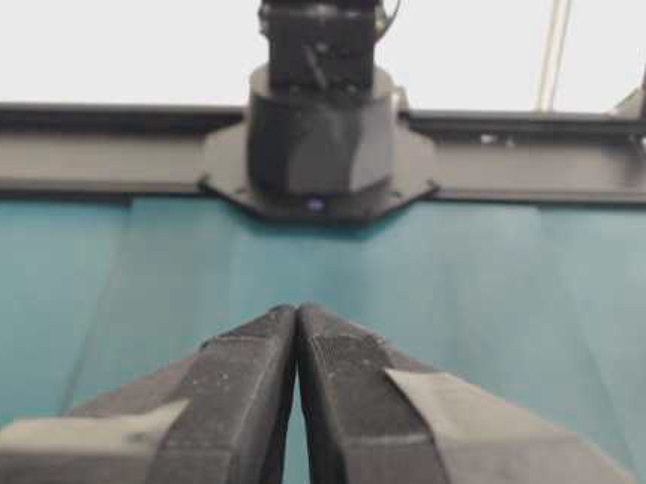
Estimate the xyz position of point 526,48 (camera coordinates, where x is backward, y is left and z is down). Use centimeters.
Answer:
(-153.7, -32.5, -30.9)

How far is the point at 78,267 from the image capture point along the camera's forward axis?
27.76 inches

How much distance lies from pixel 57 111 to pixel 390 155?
346 mm

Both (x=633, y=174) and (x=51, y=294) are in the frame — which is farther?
(x=633, y=174)

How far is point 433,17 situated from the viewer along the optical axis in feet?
4.964

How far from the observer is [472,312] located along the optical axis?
66.7 centimetres

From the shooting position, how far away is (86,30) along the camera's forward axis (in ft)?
4.967

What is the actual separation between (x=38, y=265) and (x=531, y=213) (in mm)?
399

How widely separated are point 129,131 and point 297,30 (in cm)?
26.2

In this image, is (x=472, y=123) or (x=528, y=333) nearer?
(x=528, y=333)

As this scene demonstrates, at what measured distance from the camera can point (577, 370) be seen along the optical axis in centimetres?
61.2

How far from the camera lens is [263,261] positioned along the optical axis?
2.362 feet

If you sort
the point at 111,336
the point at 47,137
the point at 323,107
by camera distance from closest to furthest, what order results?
the point at 111,336
the point at 323,107
the point at 47,137

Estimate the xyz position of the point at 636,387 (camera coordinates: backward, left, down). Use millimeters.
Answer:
(-599, -198, 92)

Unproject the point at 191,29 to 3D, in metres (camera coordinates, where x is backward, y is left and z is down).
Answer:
(-1.509, 0.207, -0.334)

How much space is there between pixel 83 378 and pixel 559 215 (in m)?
0.419

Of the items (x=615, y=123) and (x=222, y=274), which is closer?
(x=222, y=274)

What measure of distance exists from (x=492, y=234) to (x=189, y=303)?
25.5 centimetres

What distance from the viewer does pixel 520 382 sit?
0.598m

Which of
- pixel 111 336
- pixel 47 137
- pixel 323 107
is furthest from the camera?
pixel 47 137

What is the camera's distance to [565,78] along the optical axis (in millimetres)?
1565

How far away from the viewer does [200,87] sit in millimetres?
1554

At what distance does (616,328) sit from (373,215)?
21.1cm
